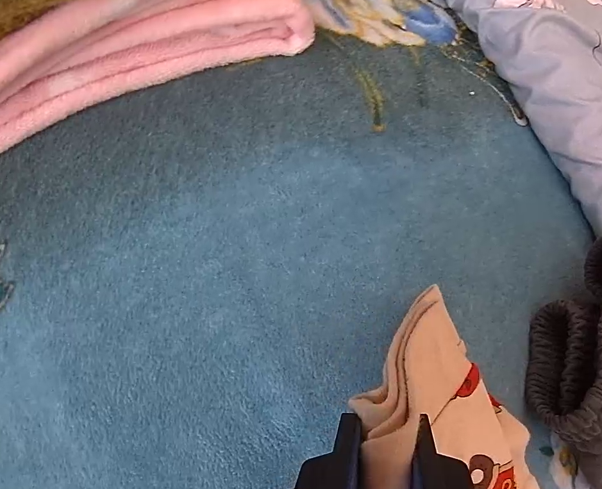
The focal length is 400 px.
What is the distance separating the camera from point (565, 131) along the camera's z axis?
0.844ft

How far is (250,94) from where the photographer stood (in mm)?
198

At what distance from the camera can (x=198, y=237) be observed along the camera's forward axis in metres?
0.158

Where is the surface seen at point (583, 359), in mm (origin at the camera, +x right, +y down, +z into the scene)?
(156, 60, 171)

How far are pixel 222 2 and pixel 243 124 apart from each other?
66 millimetres

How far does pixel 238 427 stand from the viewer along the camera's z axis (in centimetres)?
13.4

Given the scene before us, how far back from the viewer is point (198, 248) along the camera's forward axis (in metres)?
0.156

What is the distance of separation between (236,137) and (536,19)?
279mm

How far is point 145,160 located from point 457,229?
16.6 centimetres

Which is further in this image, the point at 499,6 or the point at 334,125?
the point at 499,6

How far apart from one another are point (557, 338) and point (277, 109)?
0.204m

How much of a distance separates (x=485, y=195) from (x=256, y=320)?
16.7cm

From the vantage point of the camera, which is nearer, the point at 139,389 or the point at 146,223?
the point at 139,389

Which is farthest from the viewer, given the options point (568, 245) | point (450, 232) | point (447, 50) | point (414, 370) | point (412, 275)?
point (447, 50)

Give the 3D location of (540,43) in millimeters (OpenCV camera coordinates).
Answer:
(185, -182, 257)

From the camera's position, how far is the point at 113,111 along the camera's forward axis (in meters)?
0.167

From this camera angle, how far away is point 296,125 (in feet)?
0.654

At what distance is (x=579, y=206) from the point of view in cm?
27.4

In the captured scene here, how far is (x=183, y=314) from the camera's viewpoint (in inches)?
5.67

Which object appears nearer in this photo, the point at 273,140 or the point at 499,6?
the point at 273,140

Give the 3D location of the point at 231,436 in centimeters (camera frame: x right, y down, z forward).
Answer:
(-2.8, 6.9, 13.1)

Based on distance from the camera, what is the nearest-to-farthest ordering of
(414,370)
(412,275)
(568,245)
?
(414,370)
(412,275)
(568,245)

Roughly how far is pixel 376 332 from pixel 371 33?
0.221 metres
